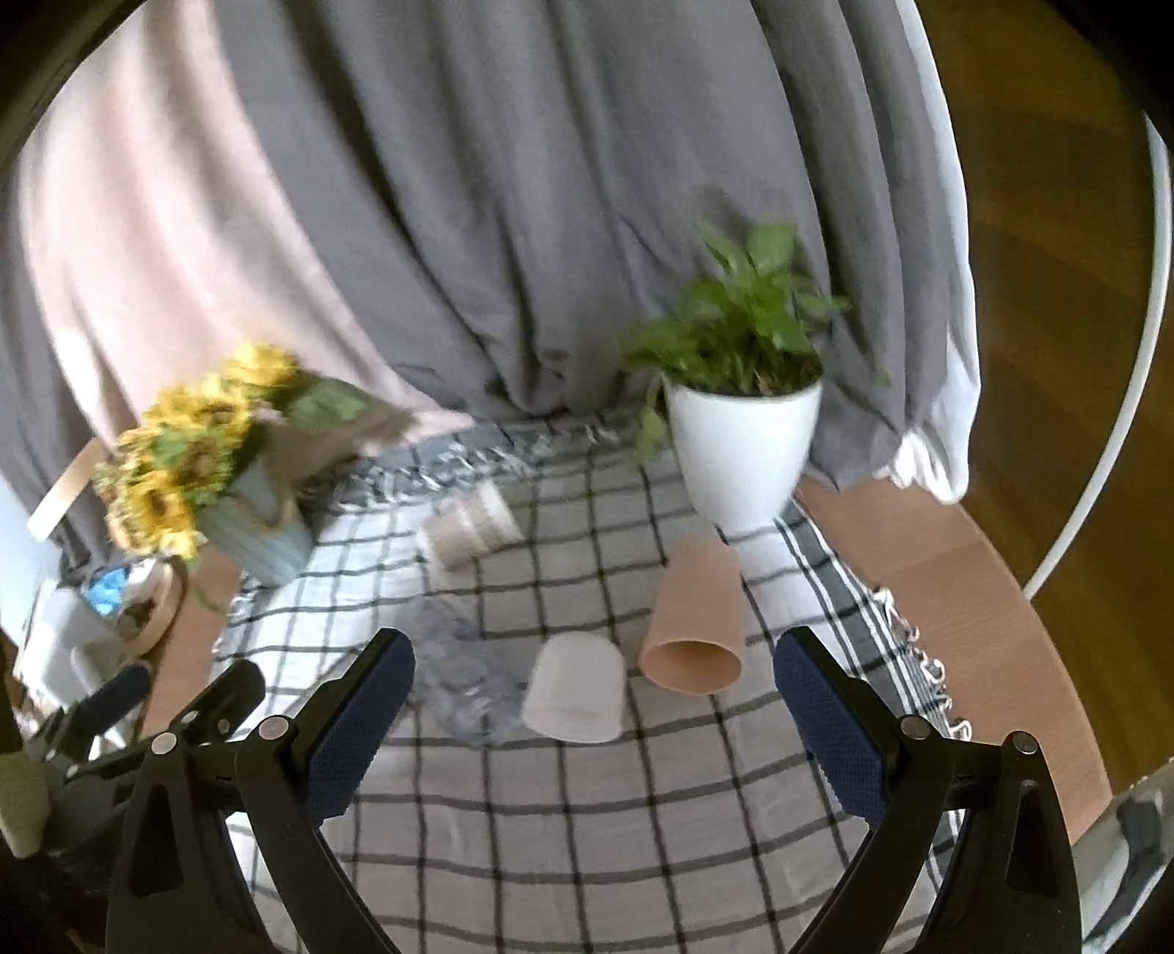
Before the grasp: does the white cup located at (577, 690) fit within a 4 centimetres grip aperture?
No
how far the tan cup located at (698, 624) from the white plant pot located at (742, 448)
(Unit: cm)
15.0 centimetres
